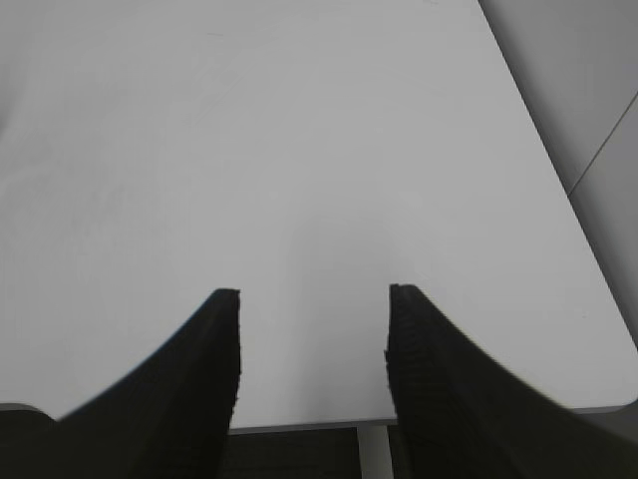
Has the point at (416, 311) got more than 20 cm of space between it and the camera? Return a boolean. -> False
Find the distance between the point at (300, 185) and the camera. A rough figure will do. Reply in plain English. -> About 45 cm.
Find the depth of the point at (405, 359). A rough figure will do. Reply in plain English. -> Roughly 10 cm from the viewpoint.
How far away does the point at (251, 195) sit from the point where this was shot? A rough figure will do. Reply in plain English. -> Its depth is about 44 cm.
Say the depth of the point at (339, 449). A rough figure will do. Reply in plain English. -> 39 cm, roughly.
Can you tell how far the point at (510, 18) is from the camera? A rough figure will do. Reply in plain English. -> Around 60 cm.
